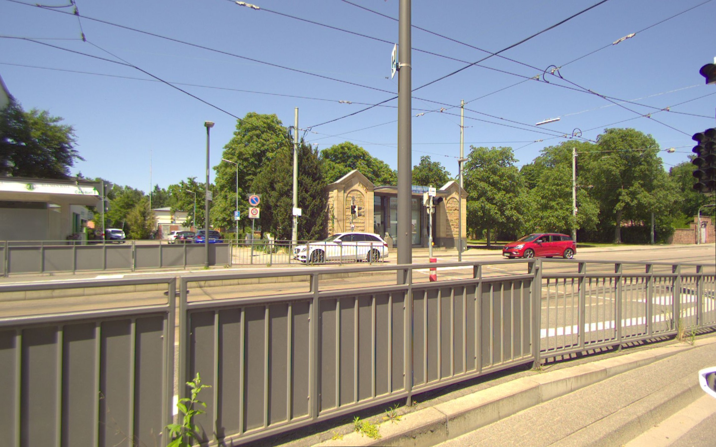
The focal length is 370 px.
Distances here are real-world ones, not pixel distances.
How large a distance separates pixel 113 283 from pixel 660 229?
59821 millimetres

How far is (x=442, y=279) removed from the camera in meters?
11.1

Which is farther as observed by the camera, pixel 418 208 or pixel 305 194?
pixel 418 208

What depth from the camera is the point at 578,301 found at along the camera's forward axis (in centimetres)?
754

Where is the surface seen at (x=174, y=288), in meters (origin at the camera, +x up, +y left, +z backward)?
(-1.49, 4.64, -9.16)

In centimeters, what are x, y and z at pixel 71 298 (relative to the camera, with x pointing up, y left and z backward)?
(-150, 618, -785)

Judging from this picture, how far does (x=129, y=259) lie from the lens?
36.7 feet

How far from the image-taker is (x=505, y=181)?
3214cm

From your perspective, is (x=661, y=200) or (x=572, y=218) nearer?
(x=572, y=218)

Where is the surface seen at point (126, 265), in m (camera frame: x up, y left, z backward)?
(-1.14, 7.10, -11.11)

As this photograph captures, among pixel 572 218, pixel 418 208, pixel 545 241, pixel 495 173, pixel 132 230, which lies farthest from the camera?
pixel 132 230

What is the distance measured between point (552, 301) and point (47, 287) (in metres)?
10.9

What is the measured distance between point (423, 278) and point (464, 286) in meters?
1.83

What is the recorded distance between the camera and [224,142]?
40.2m

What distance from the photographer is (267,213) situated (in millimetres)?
24889

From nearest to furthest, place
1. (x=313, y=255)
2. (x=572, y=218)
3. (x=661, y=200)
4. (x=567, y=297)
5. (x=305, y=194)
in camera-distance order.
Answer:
(x=567, y=297)
(x=313, y=255)
(x=305, y=194)
(x=572, y=218)
(x=661, y=200)

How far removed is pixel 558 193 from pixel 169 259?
41196 mm

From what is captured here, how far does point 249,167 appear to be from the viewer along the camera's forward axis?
36.8 m

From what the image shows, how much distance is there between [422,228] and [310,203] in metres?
9.10

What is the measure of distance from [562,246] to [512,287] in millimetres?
14005

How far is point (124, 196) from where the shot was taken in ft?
211

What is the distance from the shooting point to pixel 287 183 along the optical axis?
79.8 feet

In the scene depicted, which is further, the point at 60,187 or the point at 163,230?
the point at 163,230
